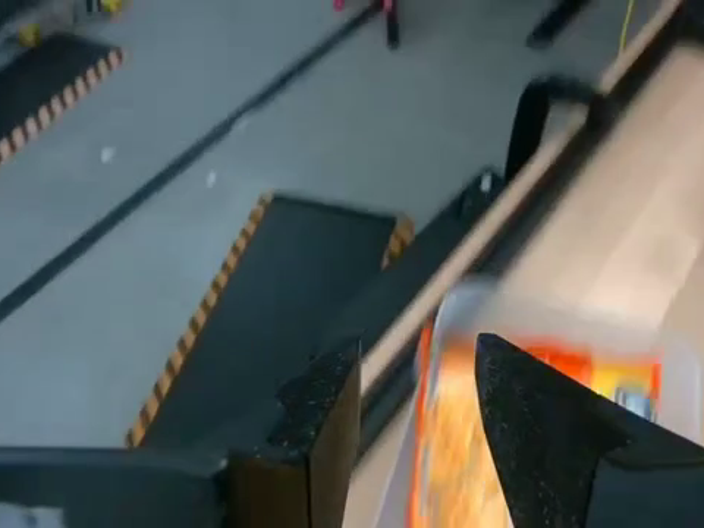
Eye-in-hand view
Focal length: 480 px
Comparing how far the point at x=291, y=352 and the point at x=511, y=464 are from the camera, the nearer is the point at x=511, y=464.
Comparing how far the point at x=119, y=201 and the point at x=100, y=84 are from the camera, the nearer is the point at x=119, y=201.
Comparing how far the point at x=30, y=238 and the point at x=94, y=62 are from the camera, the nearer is the point at x=30, y=238.
